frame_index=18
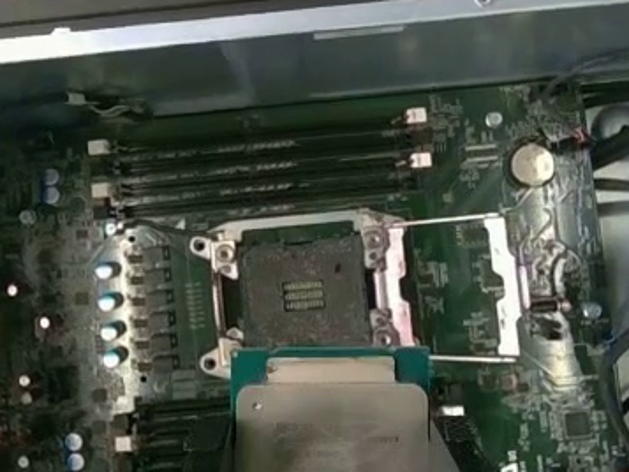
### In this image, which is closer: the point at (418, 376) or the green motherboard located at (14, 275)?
point at (418, 376)

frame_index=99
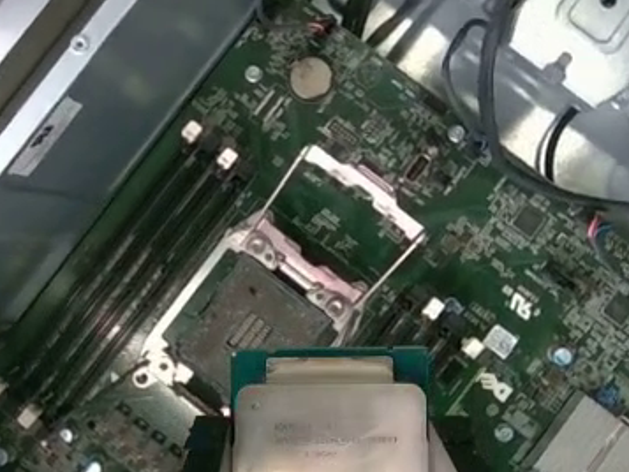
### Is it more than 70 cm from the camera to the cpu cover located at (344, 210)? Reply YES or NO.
NO.

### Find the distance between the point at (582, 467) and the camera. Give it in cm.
32.6

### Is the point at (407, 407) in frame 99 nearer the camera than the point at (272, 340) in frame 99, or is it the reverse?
point at (407, 407) in frame 99

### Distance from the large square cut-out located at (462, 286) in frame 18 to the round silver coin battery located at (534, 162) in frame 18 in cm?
6.7

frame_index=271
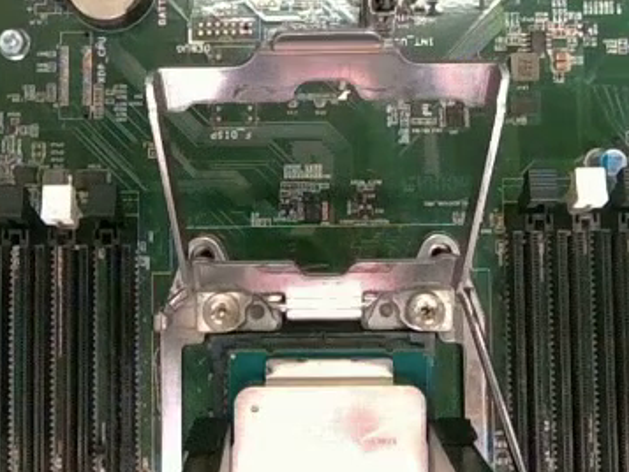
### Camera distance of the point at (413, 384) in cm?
16.1

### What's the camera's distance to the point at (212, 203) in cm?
16.6

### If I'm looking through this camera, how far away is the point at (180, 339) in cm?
16.4

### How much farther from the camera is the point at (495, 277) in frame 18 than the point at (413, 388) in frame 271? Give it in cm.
17.8

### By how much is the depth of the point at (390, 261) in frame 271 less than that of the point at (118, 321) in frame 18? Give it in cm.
16.7

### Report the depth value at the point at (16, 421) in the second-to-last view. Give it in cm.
33.0

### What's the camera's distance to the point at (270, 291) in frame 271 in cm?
16.1

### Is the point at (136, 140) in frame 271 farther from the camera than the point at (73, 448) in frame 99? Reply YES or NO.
NO.

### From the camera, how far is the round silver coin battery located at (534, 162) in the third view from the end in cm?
33.1

